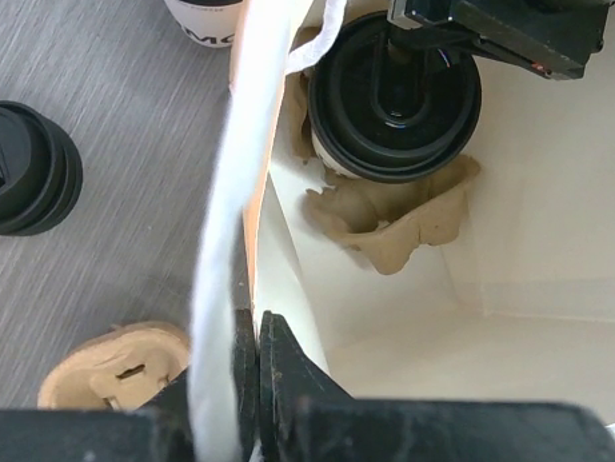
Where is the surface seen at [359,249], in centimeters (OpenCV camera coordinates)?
(3.4, 1.2, 35.6)

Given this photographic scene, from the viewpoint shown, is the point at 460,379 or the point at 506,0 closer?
the point at 506,0

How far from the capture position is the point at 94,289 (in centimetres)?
36.9

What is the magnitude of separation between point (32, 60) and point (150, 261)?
16.6cm

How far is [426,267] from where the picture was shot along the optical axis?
0.371 m

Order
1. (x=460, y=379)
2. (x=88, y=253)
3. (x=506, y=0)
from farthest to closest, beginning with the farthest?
(x=88, y=253) → (x=460, y=379) → (x=506, y=0)

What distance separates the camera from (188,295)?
38.0 centimetres

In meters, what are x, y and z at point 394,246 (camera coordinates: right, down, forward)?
(0.053, 0.010, 0.329)

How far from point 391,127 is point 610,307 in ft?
0.418

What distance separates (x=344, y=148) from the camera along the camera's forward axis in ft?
0.890

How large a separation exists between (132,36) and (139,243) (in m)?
0.150

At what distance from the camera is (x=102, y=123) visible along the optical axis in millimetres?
371

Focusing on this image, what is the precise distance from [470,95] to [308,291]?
16.2 centimetres

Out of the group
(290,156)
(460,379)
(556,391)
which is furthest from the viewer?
(290,156)

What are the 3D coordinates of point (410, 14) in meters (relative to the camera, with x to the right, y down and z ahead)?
(0.028, -0.059, 0.148)

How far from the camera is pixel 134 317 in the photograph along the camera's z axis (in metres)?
0.373

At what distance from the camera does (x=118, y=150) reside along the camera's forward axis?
1.223 feet

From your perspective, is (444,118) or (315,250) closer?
(444,118)

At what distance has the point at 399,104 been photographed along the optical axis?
0.266m

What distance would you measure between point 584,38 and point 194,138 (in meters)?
0.265

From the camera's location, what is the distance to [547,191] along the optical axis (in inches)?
10.43

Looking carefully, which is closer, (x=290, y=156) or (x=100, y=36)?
(x=290, y=156)

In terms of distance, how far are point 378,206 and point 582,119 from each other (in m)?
0.134
